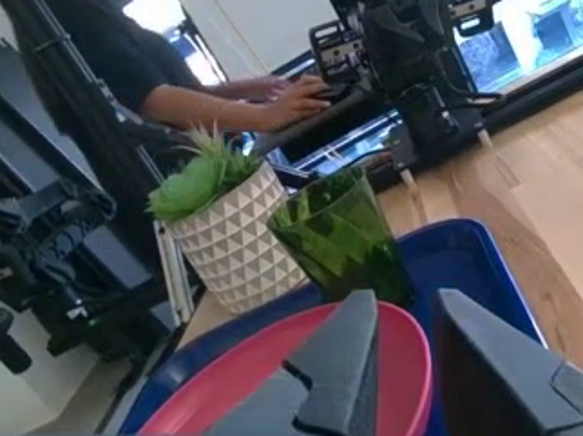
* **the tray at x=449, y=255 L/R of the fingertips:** Right
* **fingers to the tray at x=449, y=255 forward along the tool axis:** 15.0 inches
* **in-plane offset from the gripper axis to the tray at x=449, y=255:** Right by 2.9 inches, down by 6.5 inches
